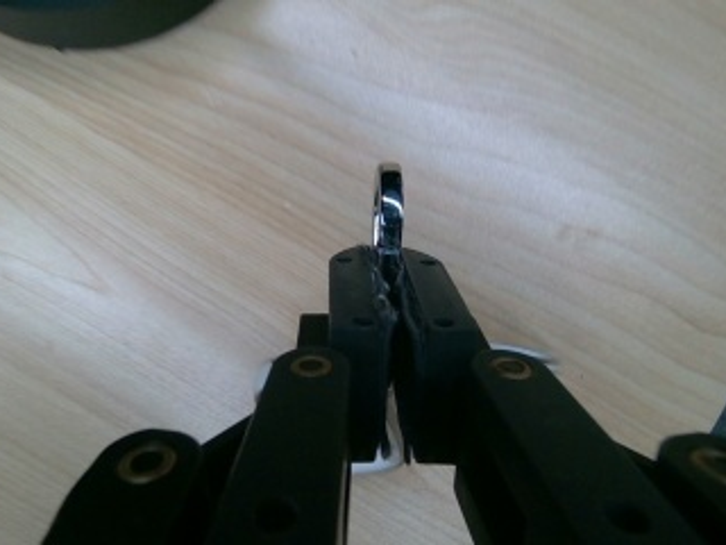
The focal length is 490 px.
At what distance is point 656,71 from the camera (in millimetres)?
194

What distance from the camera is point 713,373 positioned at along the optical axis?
19.7 centimetres

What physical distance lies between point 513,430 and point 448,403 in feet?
0.06

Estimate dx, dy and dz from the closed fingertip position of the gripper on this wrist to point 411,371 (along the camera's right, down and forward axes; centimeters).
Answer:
(0.4, 1.0, -2.9)

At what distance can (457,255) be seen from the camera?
0.19 m

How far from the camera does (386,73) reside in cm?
18.6

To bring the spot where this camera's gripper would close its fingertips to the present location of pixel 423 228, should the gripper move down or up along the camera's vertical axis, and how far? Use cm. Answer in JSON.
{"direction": "up", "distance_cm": 2.3}

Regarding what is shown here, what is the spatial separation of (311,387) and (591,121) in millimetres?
172

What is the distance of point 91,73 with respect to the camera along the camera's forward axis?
0.18 m

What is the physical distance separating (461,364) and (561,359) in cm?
13.0

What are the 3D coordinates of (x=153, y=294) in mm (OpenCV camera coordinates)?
(-78, 8, 180)

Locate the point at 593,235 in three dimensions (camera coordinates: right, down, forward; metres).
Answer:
(0.088, -0.014, 0.193)

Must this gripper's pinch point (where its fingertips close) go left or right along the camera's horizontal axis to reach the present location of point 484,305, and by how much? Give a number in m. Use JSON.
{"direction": "right", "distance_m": 0.042}

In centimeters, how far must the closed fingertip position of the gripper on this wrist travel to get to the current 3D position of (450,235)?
8.4

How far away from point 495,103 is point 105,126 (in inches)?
5.79

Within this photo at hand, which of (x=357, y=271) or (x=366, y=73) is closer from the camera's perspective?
(x=357, y=271)

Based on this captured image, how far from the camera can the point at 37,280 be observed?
6.98 inches

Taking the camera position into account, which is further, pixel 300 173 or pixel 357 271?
pixel 300 173

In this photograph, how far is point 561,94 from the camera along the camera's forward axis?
0.628ft

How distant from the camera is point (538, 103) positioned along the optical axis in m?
0.19

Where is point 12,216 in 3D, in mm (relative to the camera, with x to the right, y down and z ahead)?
(-130, -21, 177)

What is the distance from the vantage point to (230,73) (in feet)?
0.60

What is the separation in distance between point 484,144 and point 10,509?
22.5 cm

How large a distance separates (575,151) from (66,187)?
0.631 ft
